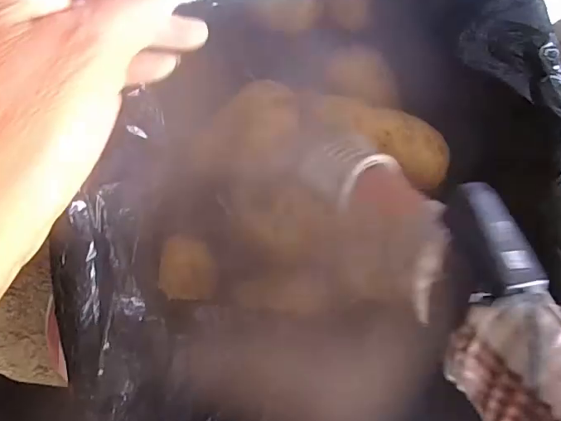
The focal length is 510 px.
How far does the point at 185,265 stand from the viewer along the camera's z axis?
501 mm

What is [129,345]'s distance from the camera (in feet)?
0.91

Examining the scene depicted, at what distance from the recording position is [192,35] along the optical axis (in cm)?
19.6

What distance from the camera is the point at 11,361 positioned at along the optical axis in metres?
0.51

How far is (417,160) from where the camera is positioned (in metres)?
0.45

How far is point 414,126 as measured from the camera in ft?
1.50

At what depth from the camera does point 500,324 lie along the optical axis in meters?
0.27

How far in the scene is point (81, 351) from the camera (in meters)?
0.26

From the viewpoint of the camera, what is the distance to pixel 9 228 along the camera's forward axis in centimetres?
10.9
